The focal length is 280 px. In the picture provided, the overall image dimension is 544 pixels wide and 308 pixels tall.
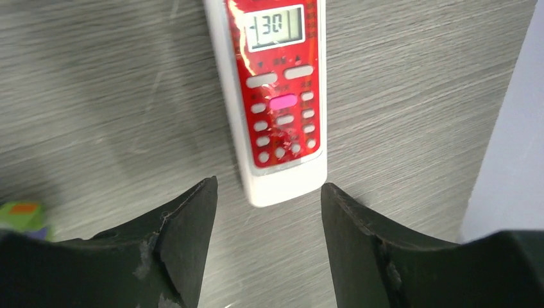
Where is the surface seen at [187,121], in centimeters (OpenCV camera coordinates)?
(-4.6, -1.8, 14.9)

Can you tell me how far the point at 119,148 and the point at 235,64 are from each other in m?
0.075

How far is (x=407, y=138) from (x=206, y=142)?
15.7 centimetres

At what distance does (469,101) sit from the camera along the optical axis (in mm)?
226

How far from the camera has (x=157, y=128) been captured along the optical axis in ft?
0.476

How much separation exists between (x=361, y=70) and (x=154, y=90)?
0.399ft

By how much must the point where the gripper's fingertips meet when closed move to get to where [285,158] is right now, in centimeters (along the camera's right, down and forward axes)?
(1.0, -1.5, 1.2)

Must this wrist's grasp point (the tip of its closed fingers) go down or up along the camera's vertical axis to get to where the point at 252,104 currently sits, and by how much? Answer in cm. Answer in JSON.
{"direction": "up", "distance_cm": 4.2}

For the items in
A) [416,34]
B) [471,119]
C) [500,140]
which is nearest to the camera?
[416,34]

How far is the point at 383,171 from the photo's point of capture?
22.8cm

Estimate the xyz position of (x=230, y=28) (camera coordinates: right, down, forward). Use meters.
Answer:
(-0.019, -0.055, 0.120)

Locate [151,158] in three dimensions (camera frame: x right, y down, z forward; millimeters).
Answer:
(-67, 2, 152)

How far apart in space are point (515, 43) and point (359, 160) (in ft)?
0.496

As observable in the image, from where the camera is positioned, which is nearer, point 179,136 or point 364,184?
point 179,136

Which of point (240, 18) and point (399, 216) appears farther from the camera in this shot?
point (399, 216)

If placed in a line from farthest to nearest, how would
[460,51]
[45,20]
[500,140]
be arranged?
[500,140] > [460,51] > [45,20]

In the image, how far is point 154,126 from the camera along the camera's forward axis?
0.144 meters

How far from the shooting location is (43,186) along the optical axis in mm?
138

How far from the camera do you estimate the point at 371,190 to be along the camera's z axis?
0.234 meters

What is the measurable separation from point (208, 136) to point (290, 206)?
87mm

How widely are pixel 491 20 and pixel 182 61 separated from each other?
0.692ft

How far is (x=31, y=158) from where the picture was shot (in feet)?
0.428

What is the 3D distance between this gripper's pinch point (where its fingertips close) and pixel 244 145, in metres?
0.026

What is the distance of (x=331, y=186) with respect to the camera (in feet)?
0.441

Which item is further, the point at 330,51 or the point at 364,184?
the point at 364,184

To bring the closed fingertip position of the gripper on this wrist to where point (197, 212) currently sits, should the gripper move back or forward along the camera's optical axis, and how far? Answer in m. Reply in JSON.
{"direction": "back", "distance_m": 0.039}

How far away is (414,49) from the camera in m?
0.180
